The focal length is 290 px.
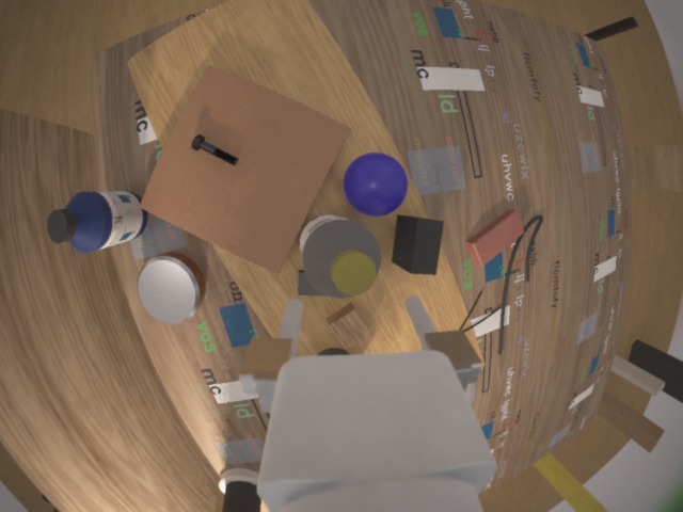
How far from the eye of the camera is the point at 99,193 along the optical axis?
0.220m

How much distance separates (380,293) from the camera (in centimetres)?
37.6

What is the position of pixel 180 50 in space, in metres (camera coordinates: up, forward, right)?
(0.264, 0.272, -0.207)

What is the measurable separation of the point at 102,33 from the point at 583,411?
7.461 ft

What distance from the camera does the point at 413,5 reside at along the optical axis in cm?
30.7

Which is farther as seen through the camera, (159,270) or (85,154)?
(85,154)

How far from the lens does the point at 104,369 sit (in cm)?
44.0

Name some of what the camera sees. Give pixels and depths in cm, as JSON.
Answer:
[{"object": "can", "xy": [171, 288], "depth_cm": 29.6}, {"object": "block", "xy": [348, 325], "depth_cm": 34.8}, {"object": "bottle", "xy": [347, 265], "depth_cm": 19.6}, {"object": "bolt", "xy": [212, 149], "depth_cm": 27.6}, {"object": "ball", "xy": [375, 184], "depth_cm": 27.8}, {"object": "box", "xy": [417, 244], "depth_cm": 30.2}]

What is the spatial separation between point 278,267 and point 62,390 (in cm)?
46.6

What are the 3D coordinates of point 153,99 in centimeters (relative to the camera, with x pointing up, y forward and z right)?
(19.7, 28.0, -23.8)

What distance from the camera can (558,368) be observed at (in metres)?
0.487

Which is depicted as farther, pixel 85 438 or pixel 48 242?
pixel 48 242

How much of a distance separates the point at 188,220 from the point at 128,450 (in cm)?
54.7

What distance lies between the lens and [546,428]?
0.534 metres

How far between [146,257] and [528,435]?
858 millimetres

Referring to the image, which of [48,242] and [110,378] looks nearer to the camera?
[48,242]

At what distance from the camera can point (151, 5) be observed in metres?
0.730

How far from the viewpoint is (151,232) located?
1.025 ft
